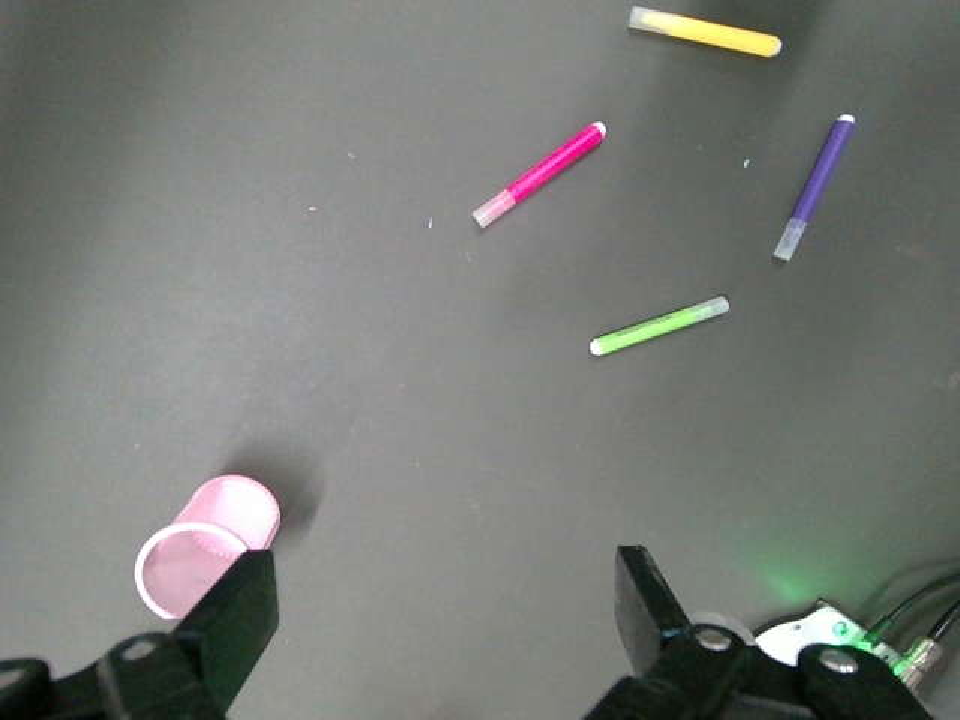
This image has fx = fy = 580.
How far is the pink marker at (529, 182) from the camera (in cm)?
48.5
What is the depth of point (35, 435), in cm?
50.3
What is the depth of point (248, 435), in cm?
52.3
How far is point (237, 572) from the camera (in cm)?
13.6
